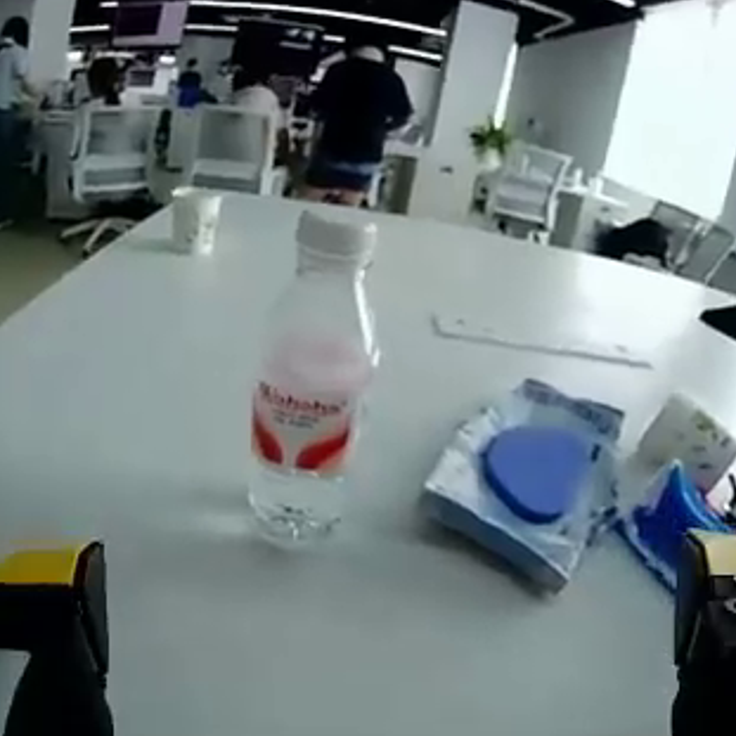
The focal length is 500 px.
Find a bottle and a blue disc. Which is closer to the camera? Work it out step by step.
Bottle: pixel (318, 341), depth ≈ 20.4 cm
Blue disc: pixel (533, 465), depth ≈ 34.2 cm
Comparison: 20.4 < 34.2
Closer to the camera: bottle
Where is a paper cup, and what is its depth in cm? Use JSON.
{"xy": [197, 209], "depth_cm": 62.0}
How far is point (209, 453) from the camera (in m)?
0.31
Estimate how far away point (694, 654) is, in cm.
6.3
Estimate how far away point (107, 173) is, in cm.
239.7
